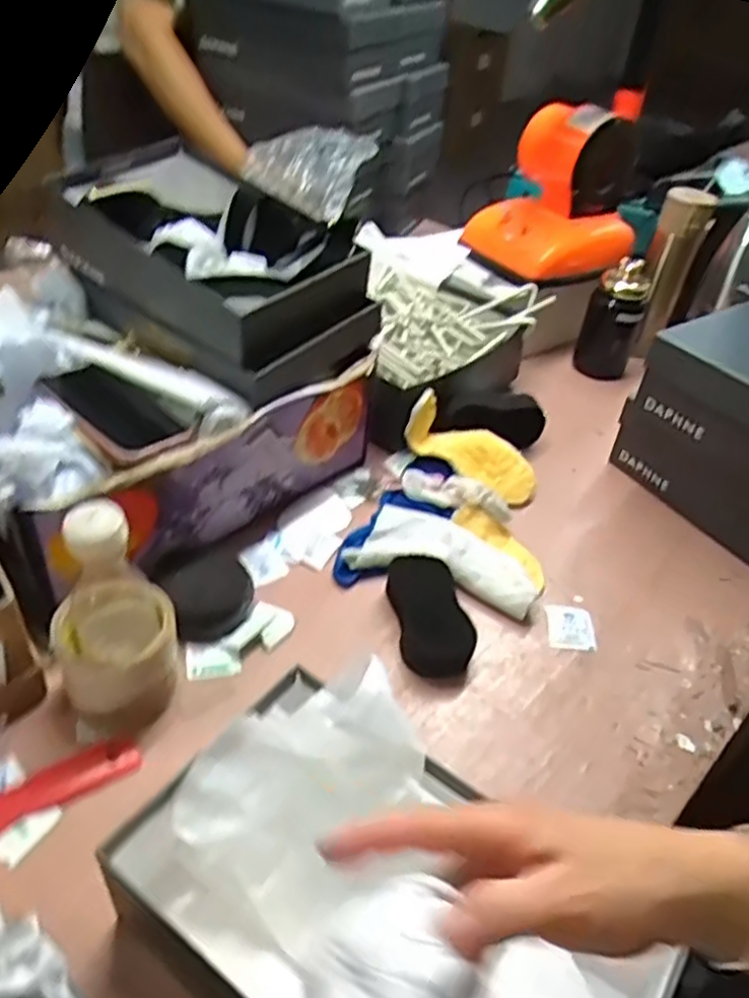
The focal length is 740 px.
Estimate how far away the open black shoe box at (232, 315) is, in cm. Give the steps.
Endpoints: (56, 182), (354, 361)
True span ≈ 35.8 cm
Apparent span = sqrt((354 - 56)^2 + (361 - 182)^2) = 348 px
Distance = focal length * true span / apparent span = 740 * 35.8 / 348 = 76.1 cm
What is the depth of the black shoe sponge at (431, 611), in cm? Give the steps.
Endpoints: (417, 557), (447, 681)
True span ≈ 12.1 cm
Apparent span = sqrt((447 - 417)^2 + (681 - 557)^2) = 128 px
Distance = focal length * true span / apparent span = 740 * 12.1 / 128 = 70.0 cm
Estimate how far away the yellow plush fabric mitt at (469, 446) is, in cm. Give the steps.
Endpoints: (410, 412), (533, 498)
True span ≈ 17.0 cm
Apparent span = sqrt((533 - 410)^2 + (498 - 412)^2) = 150 px
Distance = focal length * true span / apparent span = 740 * 17.0 / 150 = 83.9 cm
